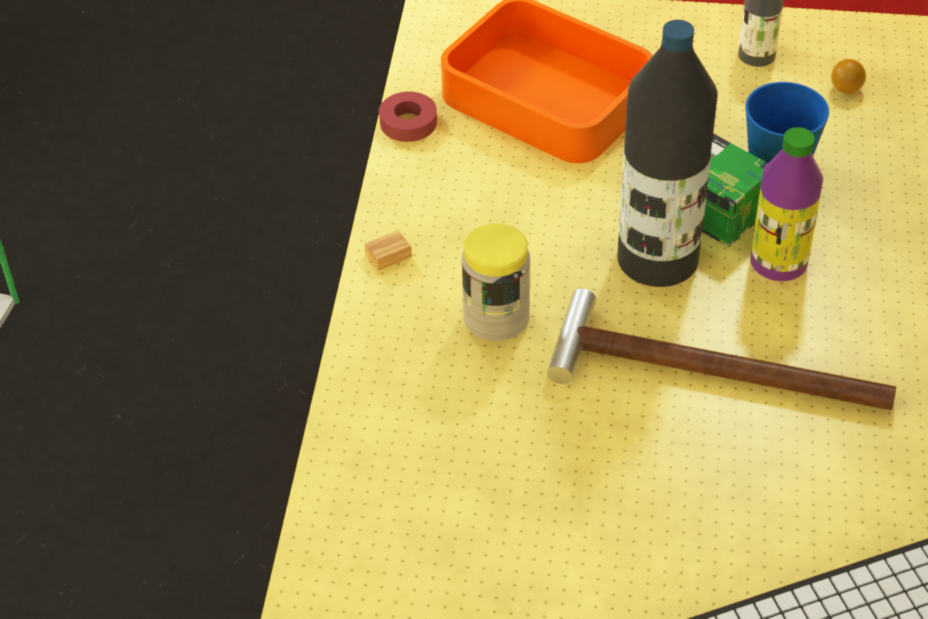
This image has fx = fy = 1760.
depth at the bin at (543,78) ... 2.1 metres.
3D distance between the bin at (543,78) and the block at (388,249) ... 0.3 metres.
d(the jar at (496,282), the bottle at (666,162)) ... 0.2 metres.
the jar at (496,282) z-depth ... 1.7 metres.
